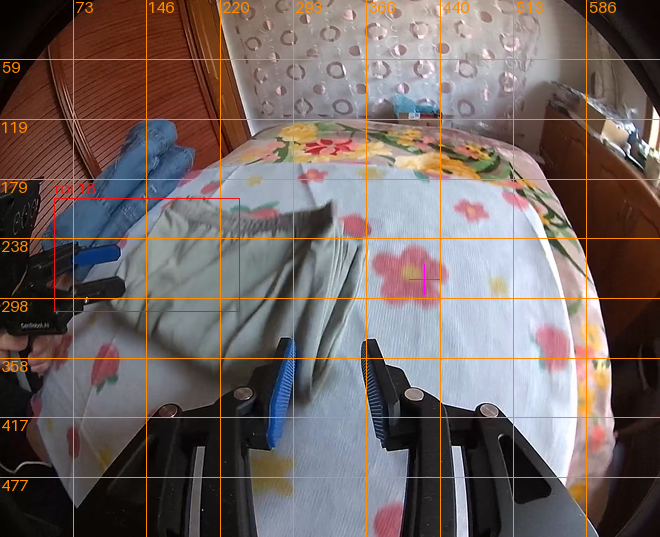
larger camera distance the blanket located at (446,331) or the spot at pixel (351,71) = spot at pixel (351,71)
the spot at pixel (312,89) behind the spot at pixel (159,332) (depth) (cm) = 135.7
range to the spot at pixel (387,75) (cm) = 130.1
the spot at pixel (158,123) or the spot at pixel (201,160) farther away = spot at pixel (201,160)
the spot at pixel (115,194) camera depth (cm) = 24.9
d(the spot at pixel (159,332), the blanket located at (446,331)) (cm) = 21.1
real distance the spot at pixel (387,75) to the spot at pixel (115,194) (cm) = 181.8
